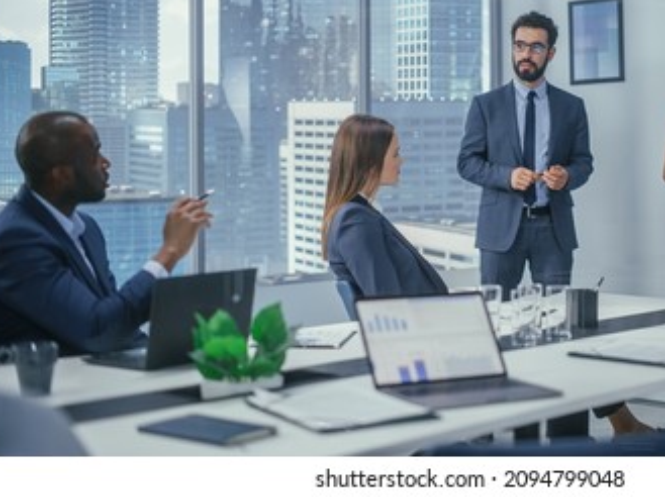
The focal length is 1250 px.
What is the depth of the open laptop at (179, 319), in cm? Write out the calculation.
Edges: (85, 359), (256, 270)
Real size ≈ 41.9 cm
Size in pixels = sqrt((256 - 85)^2 + (359 - 270)^2) = 193 px
Distance from the camera = focal length * real size / size in pixels = 1250 * 41.9 / 193 = 271.4 cm
